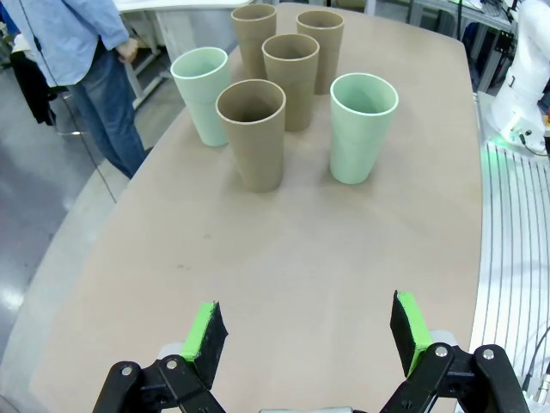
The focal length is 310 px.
Quick one: depth of the upright cups near 251,132?
~40.6 cm

Quick one: depth of the spot at 450,278?
~45.0 cm

Quick one: depth of the spot at 48,217?
~145.9 cm

Quick one: depth of the spot at 375,88?
~43.7 cm

Quick one: depth of the spot at 303,250?
~46.9 cm

